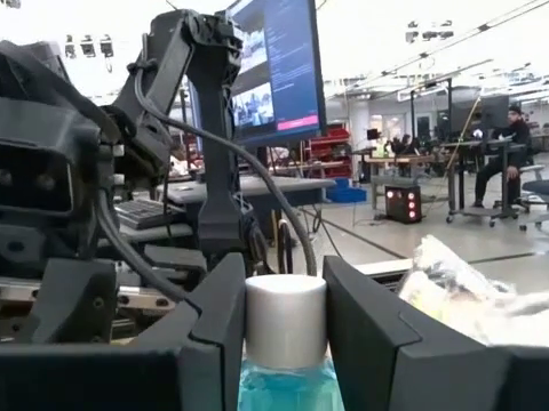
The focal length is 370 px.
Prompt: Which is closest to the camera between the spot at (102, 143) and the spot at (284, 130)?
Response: spot at (102, 143)

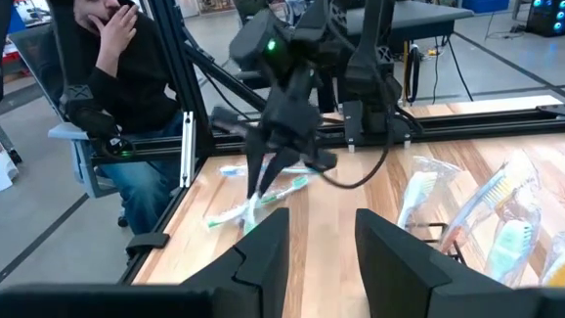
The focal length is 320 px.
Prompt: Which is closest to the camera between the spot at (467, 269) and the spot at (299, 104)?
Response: spot at (467, 269)

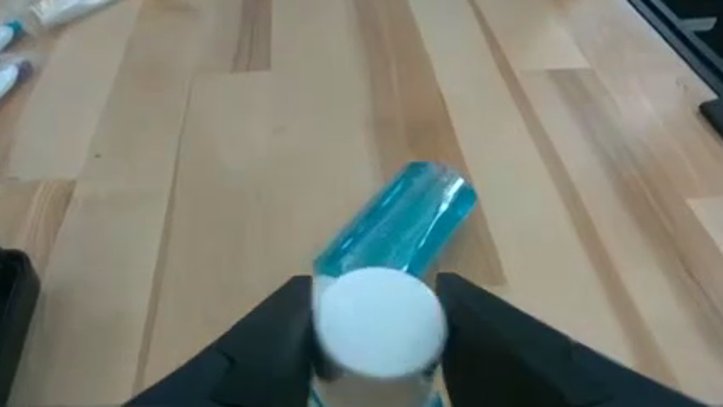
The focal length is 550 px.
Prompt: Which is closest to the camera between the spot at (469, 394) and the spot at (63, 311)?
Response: spot at (469, 394)

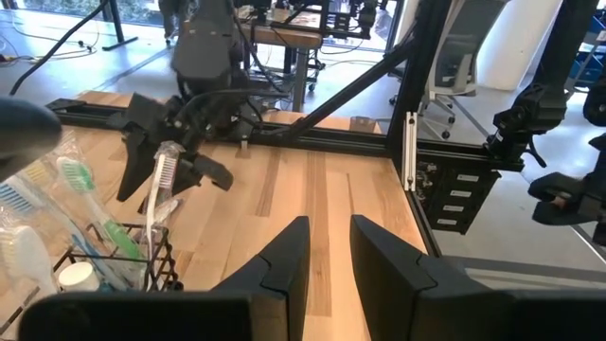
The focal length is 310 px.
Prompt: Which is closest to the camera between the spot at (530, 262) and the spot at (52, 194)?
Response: spot at (52, 194)

